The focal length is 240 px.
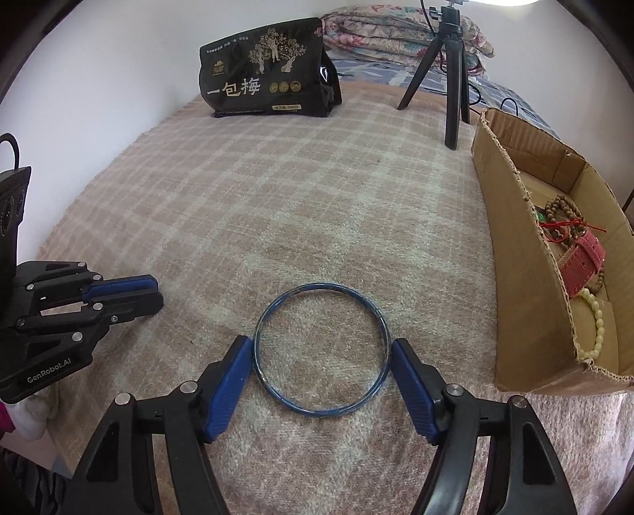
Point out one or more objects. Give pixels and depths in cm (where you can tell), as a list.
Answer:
- thin blue bangle (321, 288)
- long cardboard box (515, 258): 9.9 cm
- tripod (452, 79)
- black snack bag (266, 71): 26.0 cm

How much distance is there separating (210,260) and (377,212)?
4.84 inches

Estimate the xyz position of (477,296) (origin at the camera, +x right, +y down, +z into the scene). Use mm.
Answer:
(97, 13, 126)

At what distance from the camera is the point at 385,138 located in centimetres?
23.7

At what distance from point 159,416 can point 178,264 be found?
0.410 feet

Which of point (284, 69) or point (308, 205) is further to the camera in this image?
point (284, 69)

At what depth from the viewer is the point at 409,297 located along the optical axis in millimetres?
131

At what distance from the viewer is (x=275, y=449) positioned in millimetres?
94

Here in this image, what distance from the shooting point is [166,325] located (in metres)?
0.13

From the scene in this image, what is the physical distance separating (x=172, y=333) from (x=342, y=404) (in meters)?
0.11

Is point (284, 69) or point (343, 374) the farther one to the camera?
point (284, 69)

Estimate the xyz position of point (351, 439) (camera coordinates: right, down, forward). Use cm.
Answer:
(1.5, 7.6, 9.4)

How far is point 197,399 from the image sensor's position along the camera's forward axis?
0.228 feet

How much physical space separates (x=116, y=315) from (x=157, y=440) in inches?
3.14

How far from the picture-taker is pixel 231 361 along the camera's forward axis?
9.3cm

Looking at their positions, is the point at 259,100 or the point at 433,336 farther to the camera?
the point at 259,100

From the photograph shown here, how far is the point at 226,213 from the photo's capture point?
18.4 centimetres

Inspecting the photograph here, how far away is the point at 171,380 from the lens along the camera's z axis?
115 millimetres
